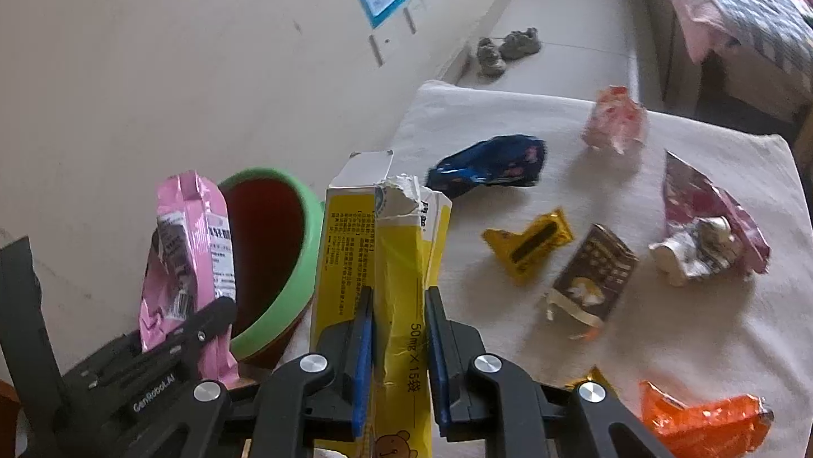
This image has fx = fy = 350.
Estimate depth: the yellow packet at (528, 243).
25.2 cm.
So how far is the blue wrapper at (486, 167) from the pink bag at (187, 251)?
25.7 cm.
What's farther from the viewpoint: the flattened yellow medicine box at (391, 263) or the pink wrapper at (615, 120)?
The pink wrapper.
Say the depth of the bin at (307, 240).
32.0 cm.
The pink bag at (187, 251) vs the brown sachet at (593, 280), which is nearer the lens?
The pink bag.
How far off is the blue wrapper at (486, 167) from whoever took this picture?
31.1 cm.
